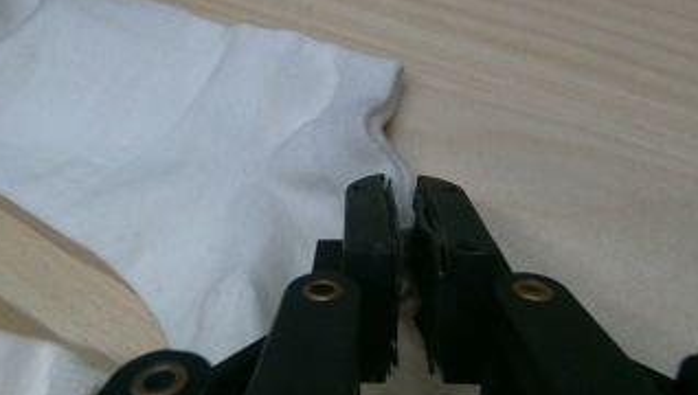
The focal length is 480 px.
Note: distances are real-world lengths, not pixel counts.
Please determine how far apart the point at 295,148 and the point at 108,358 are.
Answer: Approx. 6.6 centimetres.
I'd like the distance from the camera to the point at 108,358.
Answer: Approx. 11.4 centimetres.
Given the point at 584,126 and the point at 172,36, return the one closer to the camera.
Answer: The point at 584,126.
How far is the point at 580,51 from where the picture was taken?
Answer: Approx. 13.0 centimetres.
